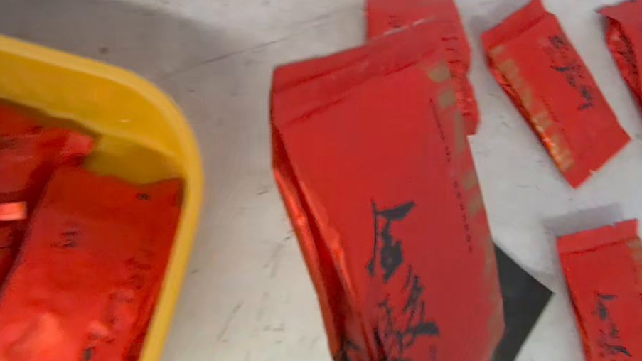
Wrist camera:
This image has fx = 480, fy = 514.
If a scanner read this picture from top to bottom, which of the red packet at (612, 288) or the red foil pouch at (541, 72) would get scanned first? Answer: The red foil pouch.
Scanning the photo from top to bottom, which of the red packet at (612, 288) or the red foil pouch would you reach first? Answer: The red foil pouch.
